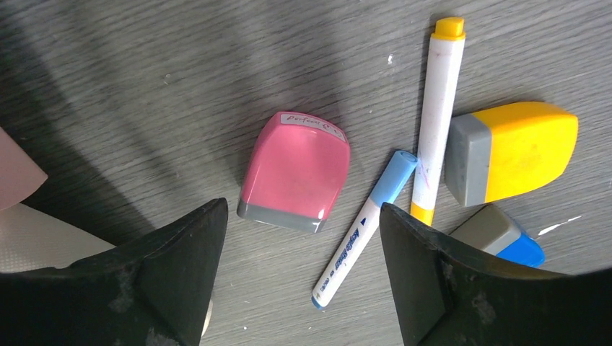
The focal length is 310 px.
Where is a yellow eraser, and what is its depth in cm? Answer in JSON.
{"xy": [512, 148], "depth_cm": 13.6}
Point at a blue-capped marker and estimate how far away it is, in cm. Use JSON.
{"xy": [364, 231], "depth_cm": 17.4}
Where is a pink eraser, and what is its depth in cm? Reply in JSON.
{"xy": [296, 173], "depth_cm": 13.6}
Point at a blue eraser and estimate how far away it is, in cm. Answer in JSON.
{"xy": [501, 234], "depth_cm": 16.9}
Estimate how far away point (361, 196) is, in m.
0.173
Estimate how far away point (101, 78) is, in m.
0.127
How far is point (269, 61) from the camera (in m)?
0.129
